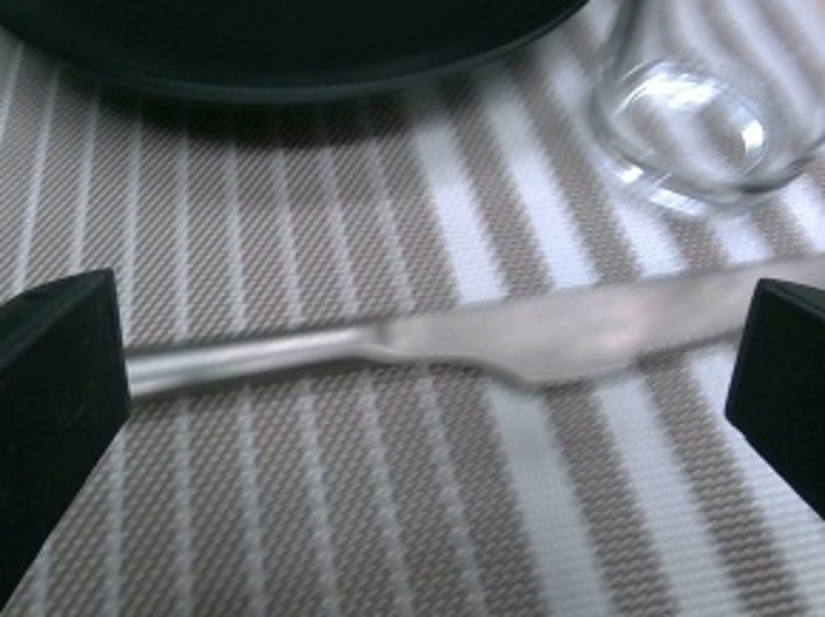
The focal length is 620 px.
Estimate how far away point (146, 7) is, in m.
0.185
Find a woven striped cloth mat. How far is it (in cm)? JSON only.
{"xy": [237, 504], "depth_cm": 11.8}
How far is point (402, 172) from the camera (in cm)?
16.5
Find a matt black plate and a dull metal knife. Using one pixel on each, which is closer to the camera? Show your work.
Matt black plate: at (283, 4), depth ≈ 19.6 cm
Dull metal knife: at (507, 334), depth ≈ 13.4 cm
Comparison: 13.4 < 19.6
Closer: dull metal knife
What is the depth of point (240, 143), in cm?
17.0
